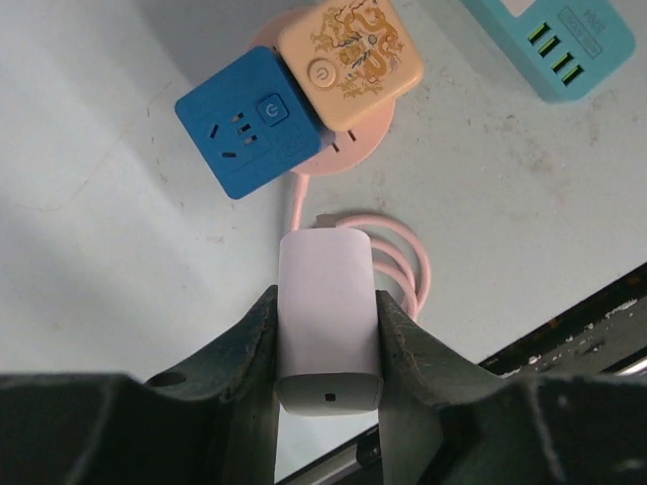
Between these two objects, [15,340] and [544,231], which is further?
[15,340]

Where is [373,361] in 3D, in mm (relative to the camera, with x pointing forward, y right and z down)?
(110, 13, 30)

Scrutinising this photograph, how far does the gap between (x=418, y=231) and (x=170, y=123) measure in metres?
0.20

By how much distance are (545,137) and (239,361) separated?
27.6cm

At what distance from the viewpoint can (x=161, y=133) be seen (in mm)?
319

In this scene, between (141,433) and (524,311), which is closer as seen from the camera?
(141,433)

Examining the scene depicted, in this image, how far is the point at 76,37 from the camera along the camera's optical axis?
0.31 metres

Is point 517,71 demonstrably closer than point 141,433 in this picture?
No

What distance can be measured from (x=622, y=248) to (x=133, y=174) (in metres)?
0.36

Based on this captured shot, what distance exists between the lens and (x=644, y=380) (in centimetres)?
3.3

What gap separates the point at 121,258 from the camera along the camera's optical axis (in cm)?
35.4

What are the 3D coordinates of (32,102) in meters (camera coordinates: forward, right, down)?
(0.325, -0.214, -0.103)

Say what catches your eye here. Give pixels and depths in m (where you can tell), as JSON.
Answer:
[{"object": "blue socket cube", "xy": [246, 121], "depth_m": 0.221}, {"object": "beige socket cube", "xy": [353, 61], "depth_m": 0.206}, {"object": "white plug", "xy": [329, 344], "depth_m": 0.110}, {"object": "pink cable", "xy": [407, 278]}]

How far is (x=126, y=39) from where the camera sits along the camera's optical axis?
0.30 meters

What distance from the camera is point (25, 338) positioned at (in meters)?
0.39

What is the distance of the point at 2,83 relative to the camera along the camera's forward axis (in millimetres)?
323

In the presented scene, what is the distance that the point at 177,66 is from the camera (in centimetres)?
30.3

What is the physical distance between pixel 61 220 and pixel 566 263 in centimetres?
38.9
